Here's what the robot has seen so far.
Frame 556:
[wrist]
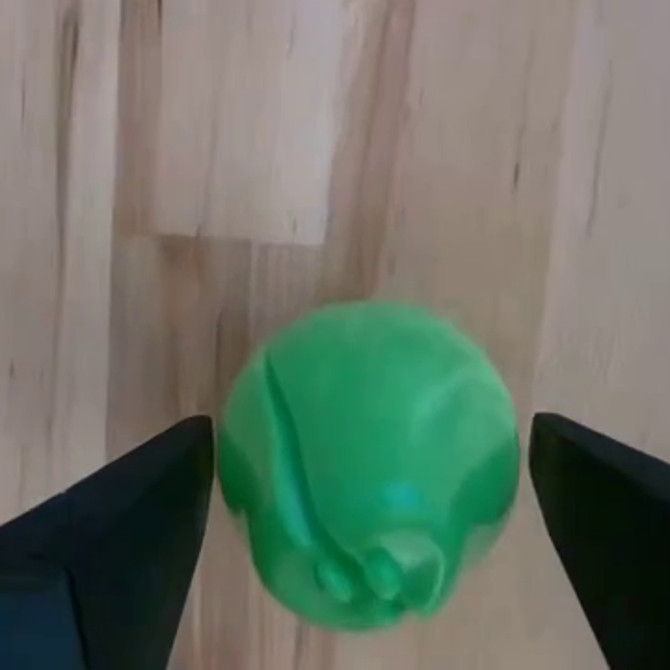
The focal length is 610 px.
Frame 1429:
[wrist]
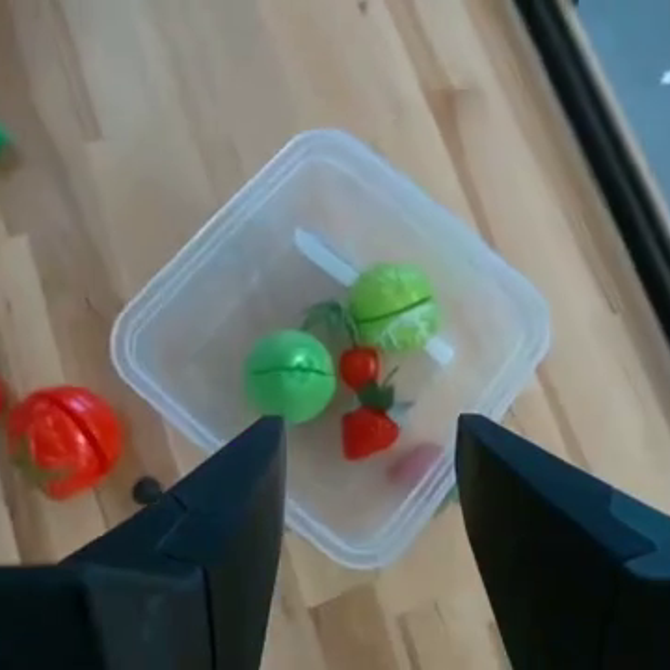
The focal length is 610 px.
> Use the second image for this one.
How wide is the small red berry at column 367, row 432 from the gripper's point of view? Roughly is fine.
30 mm
